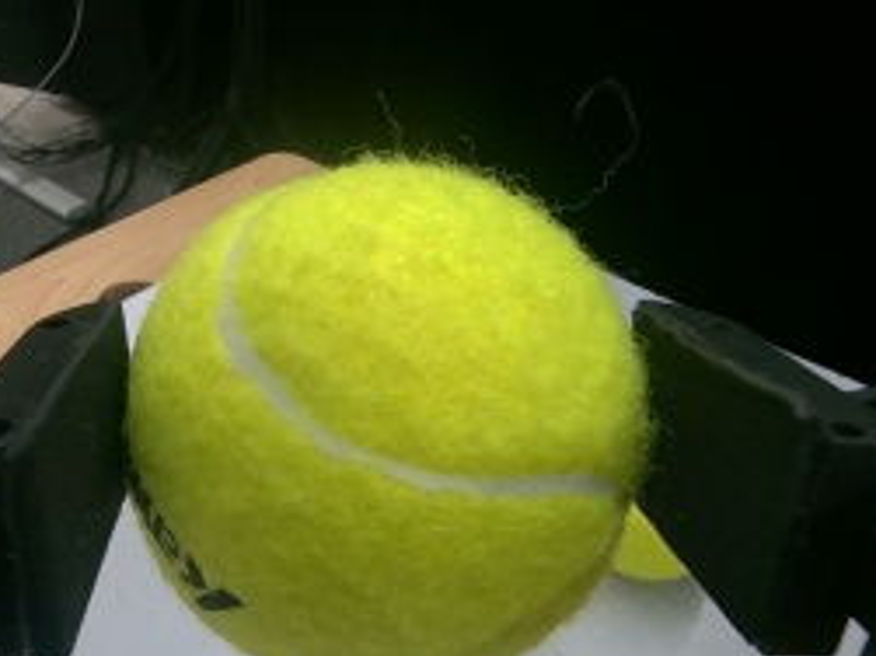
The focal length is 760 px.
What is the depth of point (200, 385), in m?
0.068
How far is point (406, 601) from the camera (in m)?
0.067
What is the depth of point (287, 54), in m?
1.465
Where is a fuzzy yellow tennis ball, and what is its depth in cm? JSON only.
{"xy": [385, 389], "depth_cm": 6.3}
